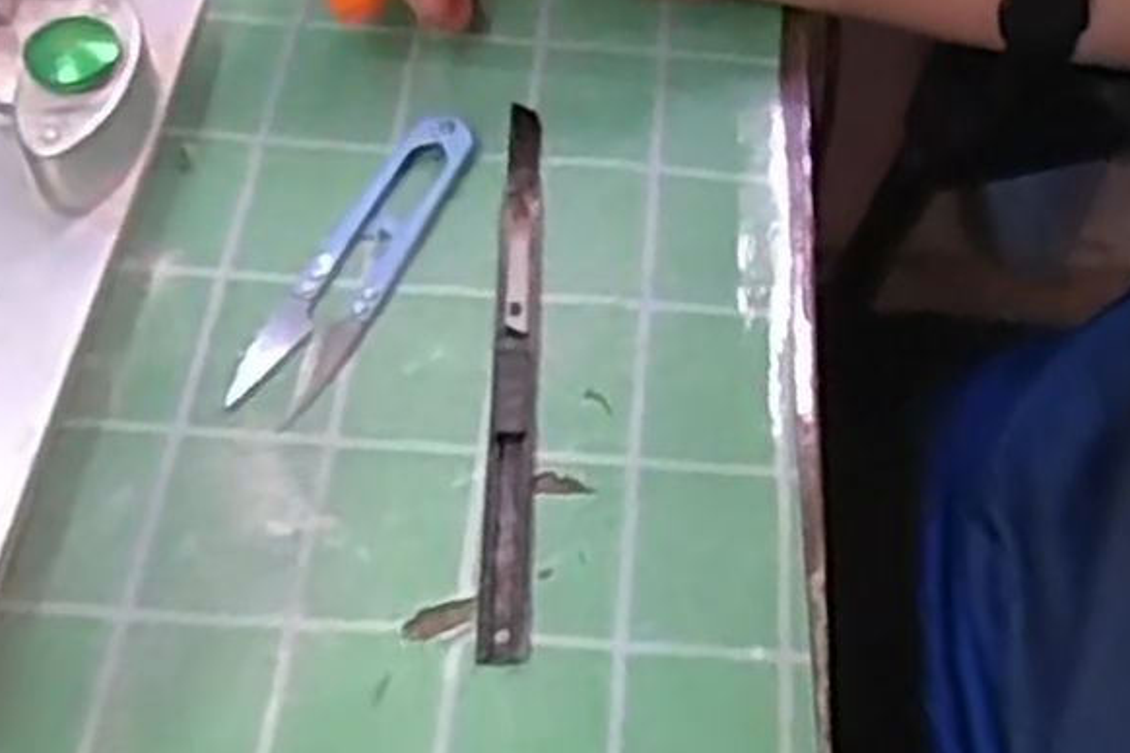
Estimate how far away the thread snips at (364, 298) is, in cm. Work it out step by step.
Opposite edges: (440, 117), (234, 411)
Real size across the view ≈ 9.8 cm
Apparent size = sqrt((440 - 234)^2 + (411 - 117)^2) = 359 px
Focal length ≈ 1510 px
Distance from the camera = focal length * real size / apparent size = 1510 * 9.8 / 359 = 41.2 cm
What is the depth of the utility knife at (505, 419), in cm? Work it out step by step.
Opposite edges: (523, 107), (501, 665)
Real size across the view ≈ 14.7 cm
Apparent size = sqrt((523 - 501)^2 + (665 - 107)^2) = 558 px
Distance from the camera = focal length * real size / apparent size = 1510 * 14.7 / 558 = 39.8 cm
